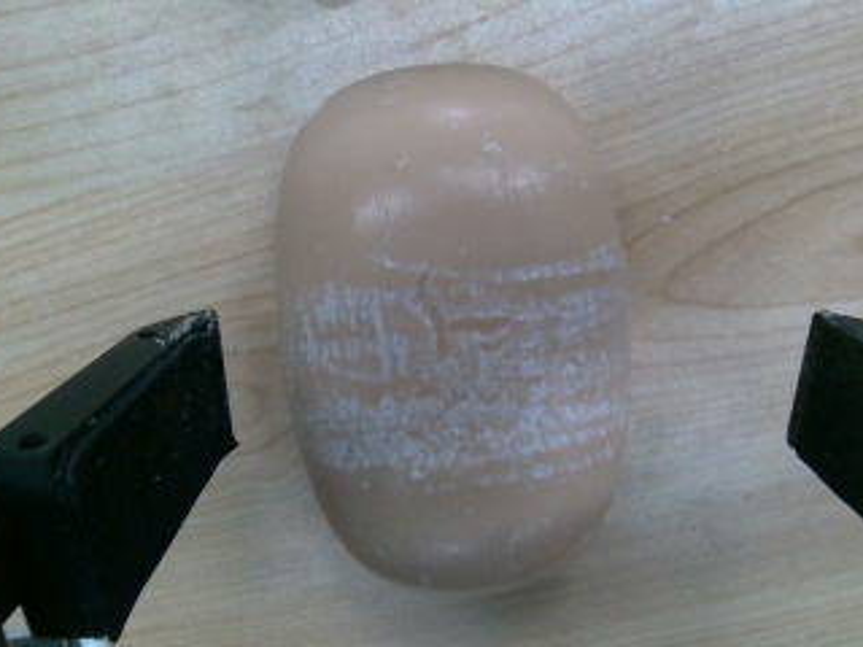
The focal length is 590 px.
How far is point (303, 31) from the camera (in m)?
0.103
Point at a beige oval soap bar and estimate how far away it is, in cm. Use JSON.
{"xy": [454, 292], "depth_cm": 8.4}
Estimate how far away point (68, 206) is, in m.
0.108
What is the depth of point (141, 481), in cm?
6.9
